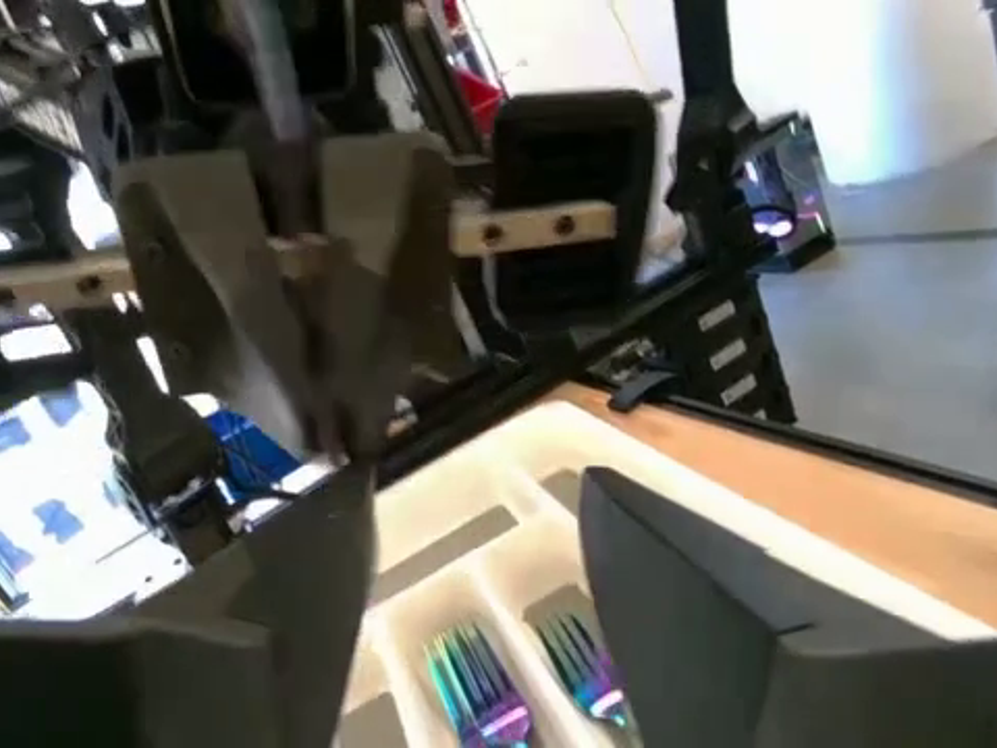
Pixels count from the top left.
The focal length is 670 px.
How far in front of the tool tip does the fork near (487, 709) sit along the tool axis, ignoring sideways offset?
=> 14.6 centimetres
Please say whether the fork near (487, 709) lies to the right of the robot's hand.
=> yes
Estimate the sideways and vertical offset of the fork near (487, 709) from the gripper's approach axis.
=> right: 2.2 centimetres, down: 19.7 centimetres
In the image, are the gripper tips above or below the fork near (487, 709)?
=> above
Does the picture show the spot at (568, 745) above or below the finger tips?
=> below
